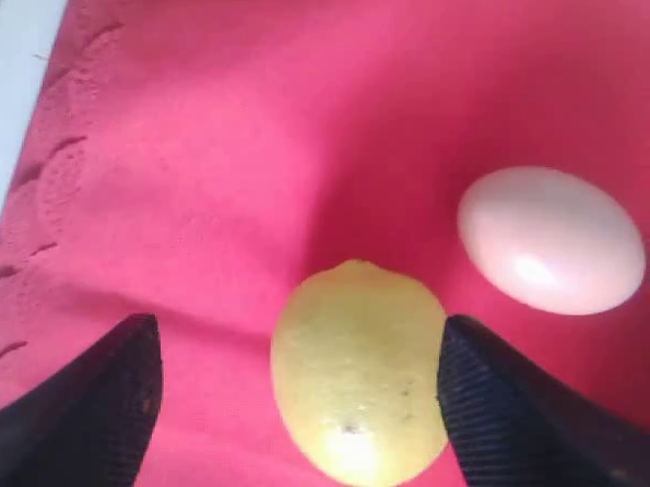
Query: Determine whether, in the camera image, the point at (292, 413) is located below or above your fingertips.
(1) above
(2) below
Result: 2
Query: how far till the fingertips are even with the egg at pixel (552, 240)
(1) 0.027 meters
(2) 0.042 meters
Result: 2
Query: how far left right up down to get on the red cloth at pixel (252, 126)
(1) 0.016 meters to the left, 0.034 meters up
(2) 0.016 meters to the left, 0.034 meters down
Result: 1
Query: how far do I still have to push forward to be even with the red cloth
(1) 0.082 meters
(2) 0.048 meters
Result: 1
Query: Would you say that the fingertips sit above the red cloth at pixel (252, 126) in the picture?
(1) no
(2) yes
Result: 1
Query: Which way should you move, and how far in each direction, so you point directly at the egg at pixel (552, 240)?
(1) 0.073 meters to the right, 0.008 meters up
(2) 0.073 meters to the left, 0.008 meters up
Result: 1
